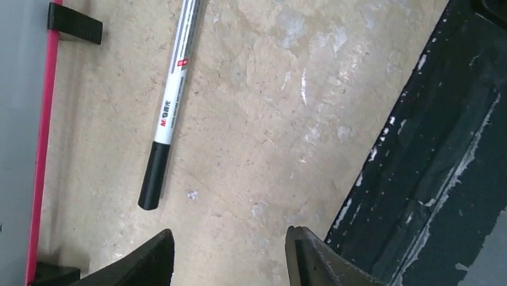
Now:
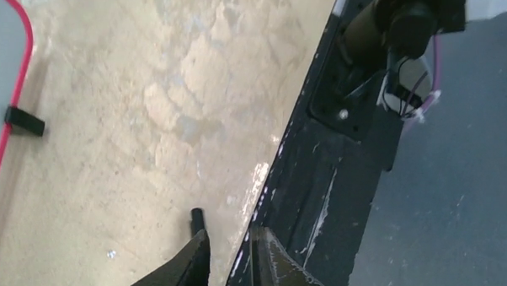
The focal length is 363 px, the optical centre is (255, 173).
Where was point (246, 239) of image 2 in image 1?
[357, 184]
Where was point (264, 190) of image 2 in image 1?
[390, 120]
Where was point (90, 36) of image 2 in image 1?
out of view
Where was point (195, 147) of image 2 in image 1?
[301, 56]
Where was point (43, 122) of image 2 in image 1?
[100, 22]
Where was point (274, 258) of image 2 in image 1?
on the gripper
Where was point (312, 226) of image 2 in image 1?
[448, 171]
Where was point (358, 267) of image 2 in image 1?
[500, 228]
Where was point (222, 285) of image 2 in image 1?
[322, 237]
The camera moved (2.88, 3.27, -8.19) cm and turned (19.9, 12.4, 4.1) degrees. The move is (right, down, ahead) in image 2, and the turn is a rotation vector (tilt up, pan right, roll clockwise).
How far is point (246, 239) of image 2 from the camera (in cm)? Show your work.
Match in image 1: (357, 184)
Lens distortion: small
Without the rotation = (357, 184) rotated by (-19.9, -12.4, -4.1) degrees = (285, 309)
Disparity in y = 309 - 239 = 70 px
Pixels from centre = 309 - 173 = 136 px
Depth = (focal length * move down - pixels from centre * move ahead) / disparity = (363 * 3.27 - 136 * (-8.19)) / 70 = (1187.01 - (-1113.84)) / 70 = 2300.85 / 70 = 32.9 cm
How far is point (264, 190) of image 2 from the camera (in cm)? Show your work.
Match in image 1: (390, 120)
Lens distortion: small
Without the rotation = (390, 120) rotated by (-19.9, -12.4, -4.1) degrees = (307, 241)
Disparity in y = 241 - 190 = 51 px
Pixels from centre = 241 - 173 = 68 px
Depth = (focal length * move down - pixels from centre * move ahead) / disparity = (363 * 3.27 - 68 * (-8.19)) / 51 = (1187.01 - (-556.92)) / 51 = 1743.93 / 51 = 34.2 cm
